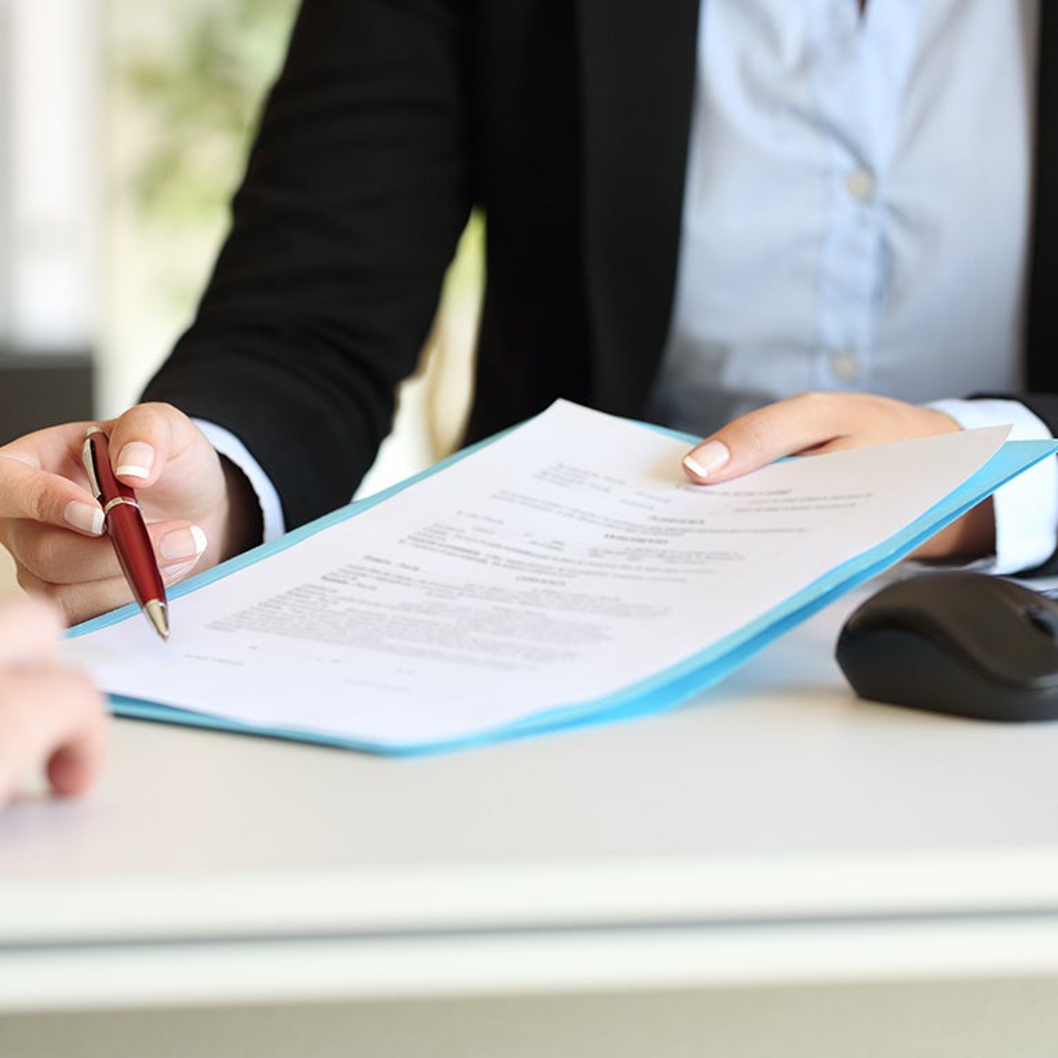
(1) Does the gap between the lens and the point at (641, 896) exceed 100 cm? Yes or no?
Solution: no
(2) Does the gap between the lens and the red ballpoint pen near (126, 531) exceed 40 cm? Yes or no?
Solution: yes
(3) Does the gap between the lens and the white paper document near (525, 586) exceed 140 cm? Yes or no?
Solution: no
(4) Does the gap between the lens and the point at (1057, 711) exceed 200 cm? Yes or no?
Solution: no
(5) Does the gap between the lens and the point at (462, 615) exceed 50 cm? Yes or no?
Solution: yes
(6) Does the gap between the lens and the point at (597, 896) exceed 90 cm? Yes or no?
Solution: no
